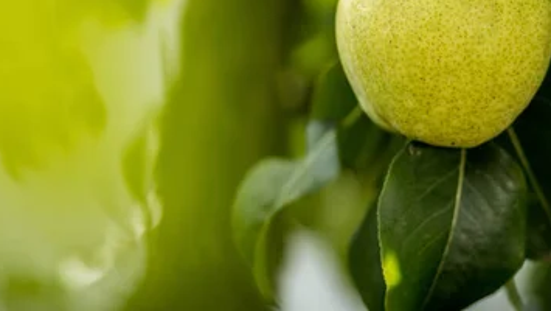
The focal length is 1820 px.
Operator: How far is it from the dark green leaf at [277, 198] over to the pear at [449, 14], in cm? Digits only.
Robot: 15.6
Operator: How far is it from the spot at pixel [343, 100] over to the spot at pixel [336, 103], in cm? Digits only.
Robot: 0.4
Operator: How far is it from the spot at pixel [258, 109] over to the spot at pixel [72, 193], in cm? Digits only.
Robot: 28.5
Operator: i need the depth for the pear at [449, 14]
I need it in cm. Digits only.
Robot: 56.1
